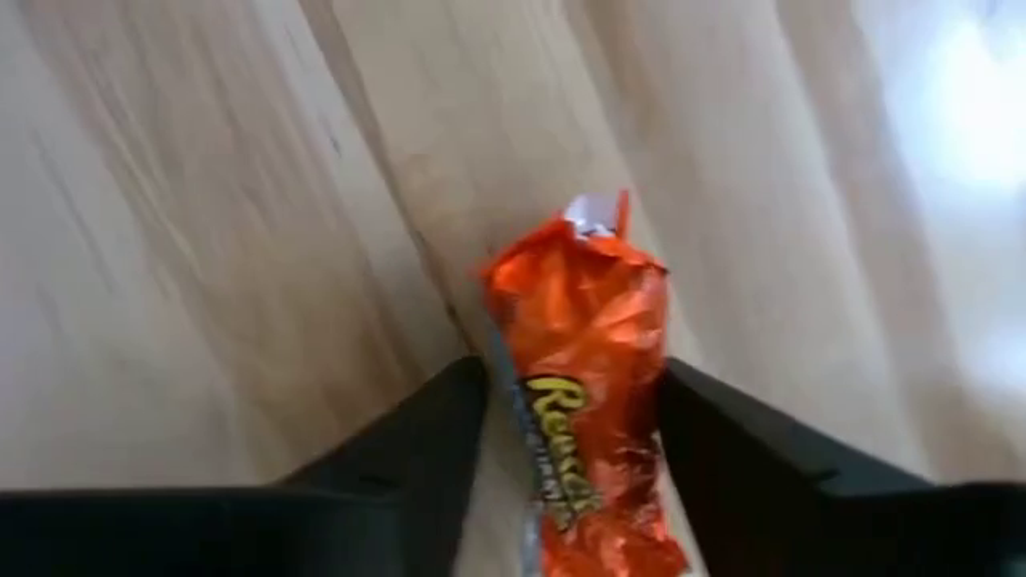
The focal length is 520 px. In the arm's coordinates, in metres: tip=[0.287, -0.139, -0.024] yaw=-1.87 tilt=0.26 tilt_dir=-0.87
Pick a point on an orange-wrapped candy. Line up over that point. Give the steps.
Orange-wrapped candy: at (579, 369)
Going straight down, the gripper lands at: (574, 378)
Error right in the image ≈ -0.006 m
Error up in the image ≈ 0.010 m
Image right, in the arm's axes = (cos(yaw), sin(yaw)) = (cos(-1.87), sin(-1.87)) = (-0.295, -0.956)
Image up, in the arm's axes = (-sin(yaw), cos(yaw)) = (0.956, -0.295)
Move = error right · image right + error up · image up = -0.006 · (-0.295, -0.956) + 0.010 · (0.956, -0.295) = (0.011, 0.003) m
Target = tip + move = (0.287, -0.139) + (0.011, 0.003) = (0.298, -0.136) m
Distance to move = √(0.011² + 0.003²) = 0.011 m
Already lined up (within 0.02 m)? 0.011 < 0.02, so yes
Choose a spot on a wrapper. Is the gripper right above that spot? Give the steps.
Wrapper: at (545, 433)
Going straight down, the gripper lands at: (574, 378)
Error right in the image ≈ -0.011 m
Error up in the image ≈ -0.001 m
Image right, in the arm's axes = (cos(yaw), sin(yaw)) = (cos(-1.87), sin(-1.87)) = (-0.295, -0.956)
Image up, in the arm's axes = (-sin(yaw), cos(yaw)) = (0.956, -0.295)
Move = error right · image right + error up · image up = -0.011 · (-0.295, -0.956) + (-0.001) · (0.956, -0.295) = (0.002, 0.011) m
Target = tip + move = (0.287, -0.139) + (0.002, 0.011) = (0.289, -0.128) m
Distance to move = √(0.002² + 0.011²) = 0.011 m
Lined up (within 0.02 m)? 0.011 < 0.02, so yes
